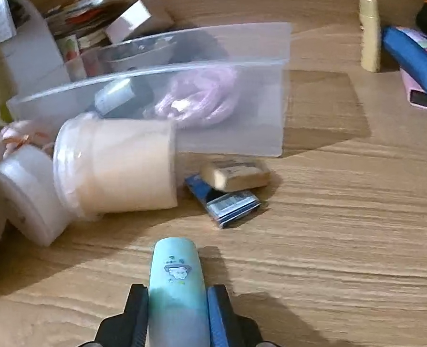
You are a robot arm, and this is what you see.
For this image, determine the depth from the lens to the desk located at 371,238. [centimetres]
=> 14.1 centimetres.
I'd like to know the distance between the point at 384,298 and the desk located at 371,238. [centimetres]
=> 3.6 centimetres.
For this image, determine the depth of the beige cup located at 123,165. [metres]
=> 0.151 metres.
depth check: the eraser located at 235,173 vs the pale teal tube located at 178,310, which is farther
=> The eraser.
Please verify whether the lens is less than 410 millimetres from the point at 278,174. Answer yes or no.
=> Yes.
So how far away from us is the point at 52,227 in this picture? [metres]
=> 0.156 metres.
